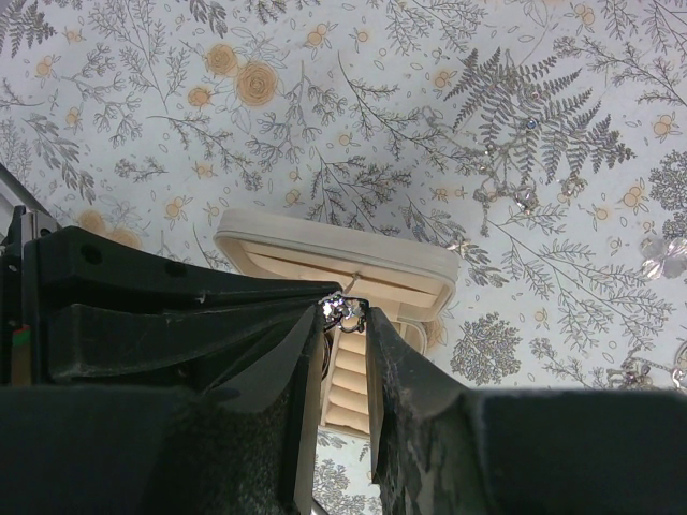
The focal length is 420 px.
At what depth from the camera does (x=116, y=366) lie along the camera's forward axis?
0.13 metres

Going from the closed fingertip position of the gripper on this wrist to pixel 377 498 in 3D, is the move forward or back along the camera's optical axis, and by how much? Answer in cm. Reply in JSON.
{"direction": "back", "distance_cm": 7.2}

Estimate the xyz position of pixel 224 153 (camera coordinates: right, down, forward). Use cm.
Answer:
(-11.2, -9.9, 38.3)

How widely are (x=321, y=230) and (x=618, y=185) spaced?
0.827ft

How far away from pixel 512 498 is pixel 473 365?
0.35 m

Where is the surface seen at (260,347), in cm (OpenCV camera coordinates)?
(-3.9, 3.8, 18.7)

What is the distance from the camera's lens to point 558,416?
33mm

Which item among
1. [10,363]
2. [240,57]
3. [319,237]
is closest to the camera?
[10,363]

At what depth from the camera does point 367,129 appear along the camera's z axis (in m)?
0.36

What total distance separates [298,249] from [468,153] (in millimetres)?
184

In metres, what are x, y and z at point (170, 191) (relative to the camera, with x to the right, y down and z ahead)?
(-0.166, -0.066, 0.392)

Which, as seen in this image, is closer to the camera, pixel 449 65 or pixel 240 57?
pixel 449 65

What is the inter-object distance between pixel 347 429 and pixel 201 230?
22.1cm

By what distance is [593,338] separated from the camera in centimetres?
34.4

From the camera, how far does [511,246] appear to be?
35.0 cm

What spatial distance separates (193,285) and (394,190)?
229mm

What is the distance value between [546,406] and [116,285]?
0.15 metres

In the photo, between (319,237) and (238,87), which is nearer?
(319,237)

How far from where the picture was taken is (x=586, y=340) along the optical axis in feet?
1.13

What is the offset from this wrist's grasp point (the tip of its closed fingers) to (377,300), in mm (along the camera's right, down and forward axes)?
(25, 13, 191)

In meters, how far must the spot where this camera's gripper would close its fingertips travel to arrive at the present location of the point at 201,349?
0.06

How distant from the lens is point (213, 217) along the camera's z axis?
1.271 feet

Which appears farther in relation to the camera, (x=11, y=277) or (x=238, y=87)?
(x=238, y=87)

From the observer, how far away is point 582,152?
33.9cm

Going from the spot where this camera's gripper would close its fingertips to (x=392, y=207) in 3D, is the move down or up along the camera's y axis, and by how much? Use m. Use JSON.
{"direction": "up", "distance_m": 0.066}

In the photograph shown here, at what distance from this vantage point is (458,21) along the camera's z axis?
348mm

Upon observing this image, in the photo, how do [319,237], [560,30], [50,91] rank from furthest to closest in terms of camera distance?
1. [50,91]
2. [560,30]
3. [319,237]
